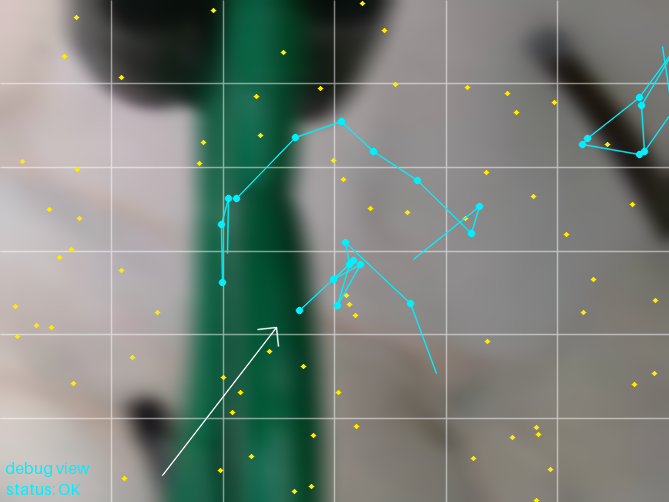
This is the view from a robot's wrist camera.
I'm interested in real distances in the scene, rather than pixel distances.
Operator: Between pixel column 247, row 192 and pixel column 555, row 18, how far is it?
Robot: 58.1cm
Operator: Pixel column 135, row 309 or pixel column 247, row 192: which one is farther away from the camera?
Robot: pixel column 135, row 309
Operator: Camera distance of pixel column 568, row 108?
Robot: 61.3cm
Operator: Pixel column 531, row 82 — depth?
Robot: 60.6cm
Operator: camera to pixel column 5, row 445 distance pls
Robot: 59.2cm
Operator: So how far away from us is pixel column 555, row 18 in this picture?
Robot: 60.0cm
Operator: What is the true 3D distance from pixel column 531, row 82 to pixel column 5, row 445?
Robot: 43.8cm
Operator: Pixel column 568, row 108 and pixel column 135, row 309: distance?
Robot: 32.5cm
